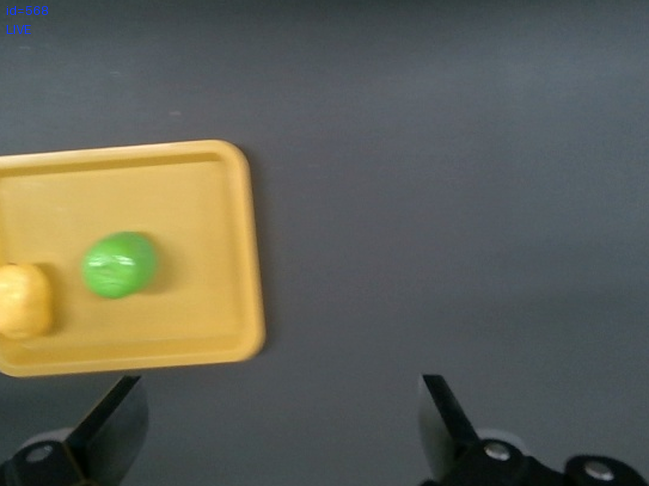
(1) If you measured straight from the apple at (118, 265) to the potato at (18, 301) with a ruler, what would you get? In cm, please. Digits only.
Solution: 12.7
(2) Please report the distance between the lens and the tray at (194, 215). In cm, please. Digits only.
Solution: 55.2
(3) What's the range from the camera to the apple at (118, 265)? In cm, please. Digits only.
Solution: 50.2
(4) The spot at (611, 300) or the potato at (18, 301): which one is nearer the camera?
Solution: potato at (18, 301)
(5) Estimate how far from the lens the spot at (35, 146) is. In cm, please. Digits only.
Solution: 52.6
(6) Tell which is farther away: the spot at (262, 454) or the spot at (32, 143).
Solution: spot at (262, 454)
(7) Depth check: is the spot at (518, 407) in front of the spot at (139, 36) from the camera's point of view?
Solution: no
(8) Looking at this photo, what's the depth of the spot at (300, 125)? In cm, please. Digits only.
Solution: 54.0
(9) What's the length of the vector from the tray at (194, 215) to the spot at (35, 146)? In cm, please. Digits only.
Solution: 20.4
